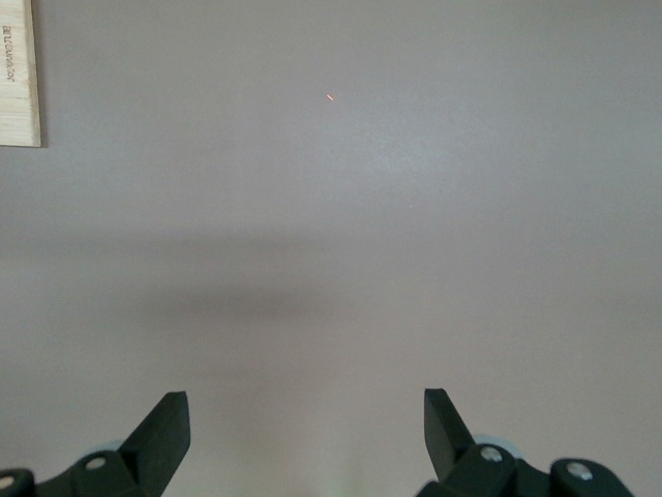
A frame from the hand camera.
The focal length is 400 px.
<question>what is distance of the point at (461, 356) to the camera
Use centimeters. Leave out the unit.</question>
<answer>63.5</answer>
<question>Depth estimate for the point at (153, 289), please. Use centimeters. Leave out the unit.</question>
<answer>61.1</answer>
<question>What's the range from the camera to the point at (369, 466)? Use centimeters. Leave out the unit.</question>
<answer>66.6</answer>
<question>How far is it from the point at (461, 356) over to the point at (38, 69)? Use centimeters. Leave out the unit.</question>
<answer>75.3</answer>
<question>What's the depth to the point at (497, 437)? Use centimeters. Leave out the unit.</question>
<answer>66.0</answer>
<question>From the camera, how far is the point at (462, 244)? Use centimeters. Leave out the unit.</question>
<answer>60.6</answer>
